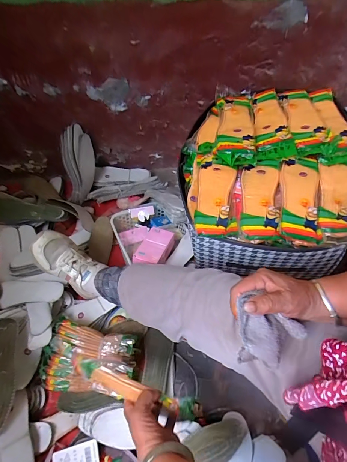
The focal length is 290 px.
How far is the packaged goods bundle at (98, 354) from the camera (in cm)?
62.2
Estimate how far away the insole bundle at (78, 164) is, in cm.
88.7
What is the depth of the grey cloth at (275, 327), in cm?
33.2
